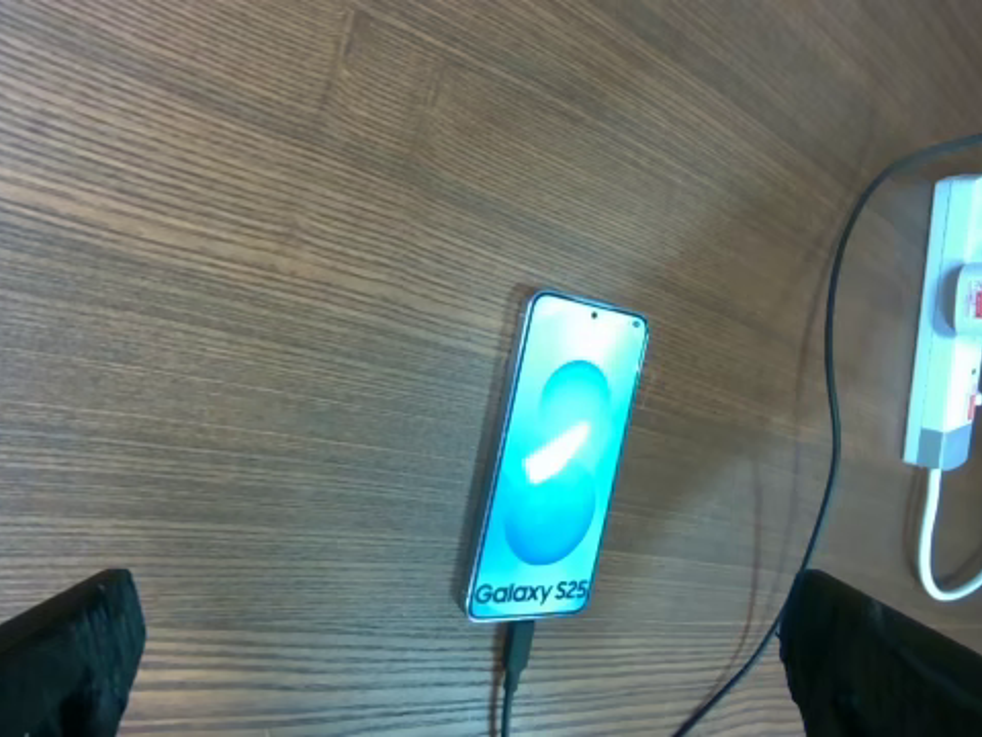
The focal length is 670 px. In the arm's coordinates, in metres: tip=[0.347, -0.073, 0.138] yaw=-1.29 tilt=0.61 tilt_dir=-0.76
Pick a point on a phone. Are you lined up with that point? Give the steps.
Phone: at (579, 351)
Where the gripper would land if lowered straight down: (233, 405)
Gap right in the image ≈ 0.145 m
Gap up in the image ≈ 0.010 m
Image right, in the arm's axes = (cos(yaw), sin(yaw)) = (cos(-1.29), sin(-1.29)) = (0.277, -0.961)
Image up, in the arm's axes = (-sin(yaw), cos(yaw)) = (0.961, 0.277)
Move = gap right × image right + gap up × image up = 0.145 × (0.277, -0.961) + 0.010 × (0.961, 0.277) = (0.050, -0.137) m
Goal = tip + move = (0.347, -0.073) + (0.050, -0.137) = (0.397, -0.210) m
Length of the move = √(0.050² + (-0.137)²) = 0.146 m
Lined up (within 0.02 m)? 0.146 ≥ 0.02, so no
